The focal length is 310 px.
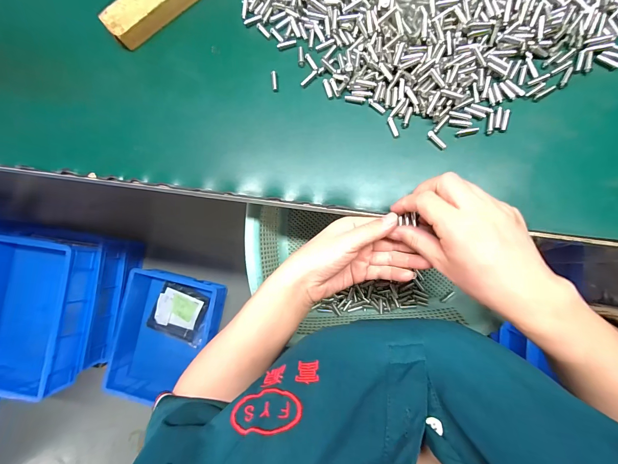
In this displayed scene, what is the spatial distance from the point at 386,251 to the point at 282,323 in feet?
0.415

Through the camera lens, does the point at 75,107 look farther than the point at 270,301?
Yes

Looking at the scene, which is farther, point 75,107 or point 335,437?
point 75,107

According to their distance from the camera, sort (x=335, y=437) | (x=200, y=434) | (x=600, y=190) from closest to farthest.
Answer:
(x=335, y=437) < (x=200, y=434) < (x=600, y=190)

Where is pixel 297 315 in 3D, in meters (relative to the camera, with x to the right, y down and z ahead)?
(-0.012, 0.085, 0.313)

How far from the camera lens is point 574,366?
23.7 centimetres

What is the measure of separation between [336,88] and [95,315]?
0.999 m

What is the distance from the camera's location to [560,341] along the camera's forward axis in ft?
0.757

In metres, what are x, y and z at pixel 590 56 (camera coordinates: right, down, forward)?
(0.271, -0.169, 0.295)

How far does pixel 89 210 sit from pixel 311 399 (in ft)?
4.596

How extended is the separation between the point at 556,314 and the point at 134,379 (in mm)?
1220

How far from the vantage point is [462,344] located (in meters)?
0.229

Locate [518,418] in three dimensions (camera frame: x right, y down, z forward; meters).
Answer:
(0.124, 0.111, 0.181)

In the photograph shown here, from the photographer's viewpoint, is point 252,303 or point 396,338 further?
point 252,303

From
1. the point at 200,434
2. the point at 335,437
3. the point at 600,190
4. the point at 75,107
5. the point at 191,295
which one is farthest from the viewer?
the point at 191,295

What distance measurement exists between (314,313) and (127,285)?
0.838 m

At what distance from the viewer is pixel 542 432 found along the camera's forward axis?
0.175m

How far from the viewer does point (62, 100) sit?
36.2 cm

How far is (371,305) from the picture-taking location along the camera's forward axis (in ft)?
1.403

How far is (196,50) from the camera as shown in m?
0.352

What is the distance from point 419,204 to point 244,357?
0.220m

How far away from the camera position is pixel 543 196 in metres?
0.294

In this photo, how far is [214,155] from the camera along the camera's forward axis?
33.6cm
